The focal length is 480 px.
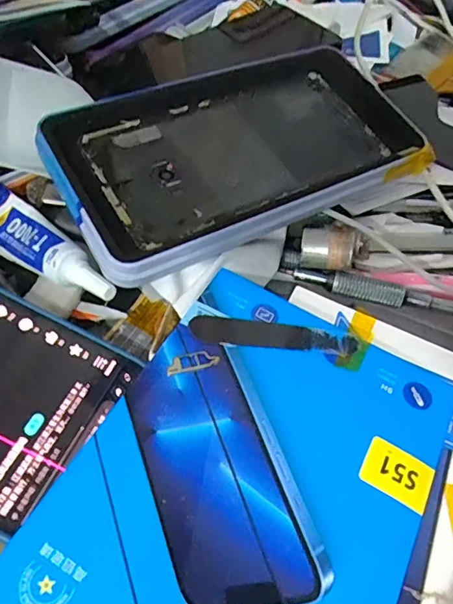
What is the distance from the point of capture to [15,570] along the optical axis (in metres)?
0.15

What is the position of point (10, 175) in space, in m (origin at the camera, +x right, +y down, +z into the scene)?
(-0.110, -0.064, 0.246)

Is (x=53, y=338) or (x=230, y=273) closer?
(x=53, y=338)

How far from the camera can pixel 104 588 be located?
14.8cm

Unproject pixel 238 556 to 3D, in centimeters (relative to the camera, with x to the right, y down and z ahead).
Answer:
(0.4, 8.3, 15.8)

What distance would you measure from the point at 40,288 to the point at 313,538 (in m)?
0.16

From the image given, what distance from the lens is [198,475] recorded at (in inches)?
6.69

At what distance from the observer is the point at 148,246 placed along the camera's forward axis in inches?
8.43

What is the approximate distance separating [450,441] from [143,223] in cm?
15.8

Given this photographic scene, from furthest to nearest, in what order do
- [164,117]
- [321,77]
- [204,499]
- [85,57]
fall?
1. [85,57]
2. [321,77]
3. [164,117]
4. [204,499]

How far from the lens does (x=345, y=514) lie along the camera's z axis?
16.8 cm

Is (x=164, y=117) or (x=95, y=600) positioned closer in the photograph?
(x=95, y=600)

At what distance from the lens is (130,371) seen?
20.3cm

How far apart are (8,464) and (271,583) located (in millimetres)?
97

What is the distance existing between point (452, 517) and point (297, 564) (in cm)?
6.0

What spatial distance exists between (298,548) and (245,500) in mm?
23

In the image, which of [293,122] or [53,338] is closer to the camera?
[53,338]

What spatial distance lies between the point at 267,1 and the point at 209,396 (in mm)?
328

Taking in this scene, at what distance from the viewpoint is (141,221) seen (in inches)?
8.67

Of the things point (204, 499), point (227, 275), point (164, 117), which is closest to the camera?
point (204, 499)

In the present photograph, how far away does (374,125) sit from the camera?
273 mm

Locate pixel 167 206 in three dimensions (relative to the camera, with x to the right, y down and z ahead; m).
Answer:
(-0.028, -0.045, 0.227)

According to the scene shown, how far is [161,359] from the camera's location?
0.20 metres
